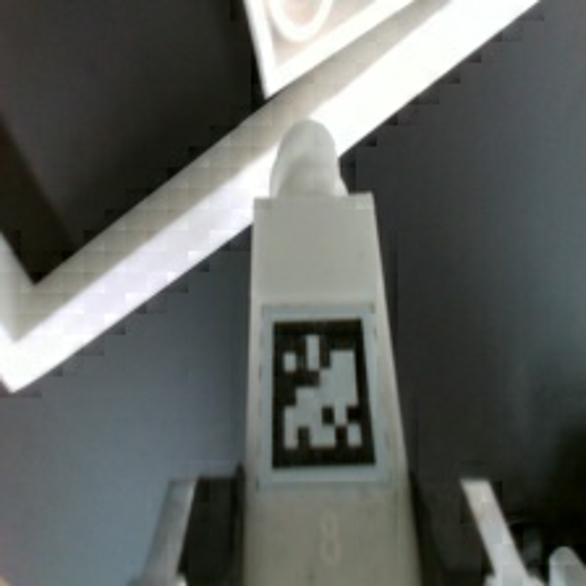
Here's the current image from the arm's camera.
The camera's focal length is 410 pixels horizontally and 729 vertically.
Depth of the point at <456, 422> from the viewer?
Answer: 381mm
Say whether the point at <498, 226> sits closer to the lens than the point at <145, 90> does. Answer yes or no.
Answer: No
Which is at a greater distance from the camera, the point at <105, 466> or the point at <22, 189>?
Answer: The point at <105, 466>
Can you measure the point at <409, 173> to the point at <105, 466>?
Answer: 278mm
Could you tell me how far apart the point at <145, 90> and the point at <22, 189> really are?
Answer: 85mm
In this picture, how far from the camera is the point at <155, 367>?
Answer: 314mm
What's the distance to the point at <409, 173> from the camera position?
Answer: 273mm
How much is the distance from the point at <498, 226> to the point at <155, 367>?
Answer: 259mm
